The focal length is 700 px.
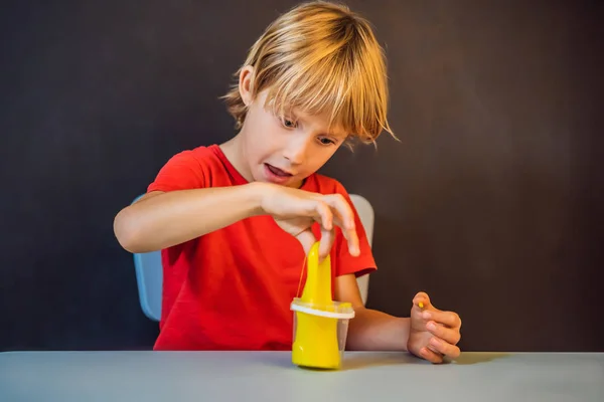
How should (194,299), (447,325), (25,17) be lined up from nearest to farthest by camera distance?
(447,325) → (194,299) → (25,17)

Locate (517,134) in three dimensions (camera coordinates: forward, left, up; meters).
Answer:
(1.71, -0.53, 0.16)

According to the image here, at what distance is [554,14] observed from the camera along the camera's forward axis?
170 centimetres

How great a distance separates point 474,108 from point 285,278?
0.71 meters

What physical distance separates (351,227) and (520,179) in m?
1.05

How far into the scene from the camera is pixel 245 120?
1272mm

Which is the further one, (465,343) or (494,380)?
(465,343)

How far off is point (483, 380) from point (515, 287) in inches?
38.3

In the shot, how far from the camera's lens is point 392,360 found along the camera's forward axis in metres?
0.92

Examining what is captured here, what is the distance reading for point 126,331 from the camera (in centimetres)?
160

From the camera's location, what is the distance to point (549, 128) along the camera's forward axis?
1.71 meters

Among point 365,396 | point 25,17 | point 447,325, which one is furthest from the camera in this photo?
point 25,17

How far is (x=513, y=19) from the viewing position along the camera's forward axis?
1.70m

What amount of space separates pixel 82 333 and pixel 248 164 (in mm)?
623

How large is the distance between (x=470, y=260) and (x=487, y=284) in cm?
8

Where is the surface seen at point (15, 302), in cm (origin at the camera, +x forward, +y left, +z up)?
(156, 64, -23)

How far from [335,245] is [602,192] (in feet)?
2.58

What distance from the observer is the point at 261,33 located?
1.62m

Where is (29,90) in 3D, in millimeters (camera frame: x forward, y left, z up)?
(1544, 601, 243)

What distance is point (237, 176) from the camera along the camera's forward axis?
1.29 metres

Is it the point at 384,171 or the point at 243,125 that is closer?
the point at 243,125

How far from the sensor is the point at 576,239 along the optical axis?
5.62 ft

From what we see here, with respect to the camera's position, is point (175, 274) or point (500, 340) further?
point (500, 340)
